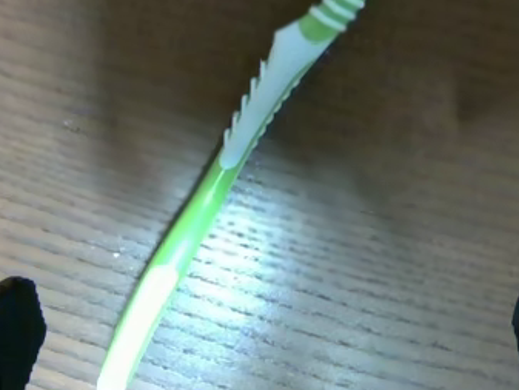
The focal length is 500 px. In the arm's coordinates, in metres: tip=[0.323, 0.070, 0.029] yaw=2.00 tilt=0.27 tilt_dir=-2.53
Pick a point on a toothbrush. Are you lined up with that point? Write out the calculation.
Toothbrush: at (308, 36)
Spot straight below the gripper: (269, 220)
Error right in the picture ≈ 0.009 m
Error up in the picture ≈ 0.050 m
Picture right, in the arm's axes = (cos(yaw), sin(yaw)) = (cos(2.00), sin(2.00)) = (-0.416, 0.909)
Picture up, in the arm's axes = (-sin(yaw), cos(yaw)) = (-0.909, -0.416)
Move = error right × picture right + error up × picture up = 0.009 × (-0.416, 0.909) + 0.050 × (-0.909, -0.416) = (-0.049, -0.013) m
New position = tip + move = (0.323, 0.070) + (-0.049, -0.013) = (0.274, 0.057) m
Distance to move = √((-0.049)² + (-0.013)²) = 0.051 m
Lined up (within 0.02 m)? 0.051 ≥ 0.02, so no
